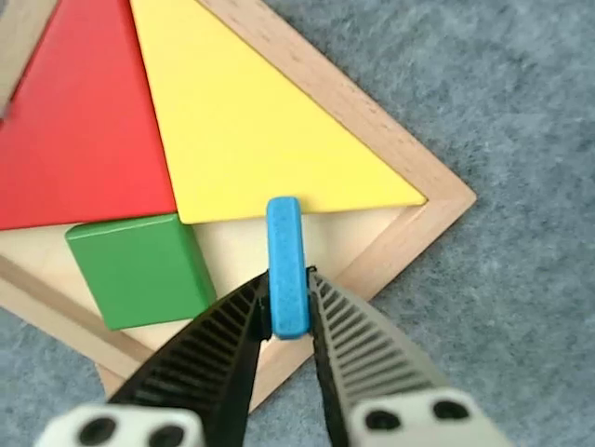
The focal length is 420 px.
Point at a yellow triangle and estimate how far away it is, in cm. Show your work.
Location: (246, 137)
Edge pixels: (179, 215), (292, 83)
Apparent size = √((292 - 179)² + (215 - 83)²) = 174 px
True size ≈ 4.6 cm
Depth = focal length · true size / apparent size = 420 · 4.6 / 174 = 11.1 cm
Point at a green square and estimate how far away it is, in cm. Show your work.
Location: (143, 267)
Edge pixels: (86, 279), (203, 260)
Apparent size = √((203 - 86)² + (279 - 260)²) = 119 px
True size ≈ 3.5 cm
Depth = focal length · true size / apparent size = 420 · 3.5 / 119 = 12.4 cm
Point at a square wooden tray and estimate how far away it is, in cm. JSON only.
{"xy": [360, 249], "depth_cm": 12.7}
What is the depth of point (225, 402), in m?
0.08
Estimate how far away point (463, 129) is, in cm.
11.5
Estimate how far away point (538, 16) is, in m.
0.10
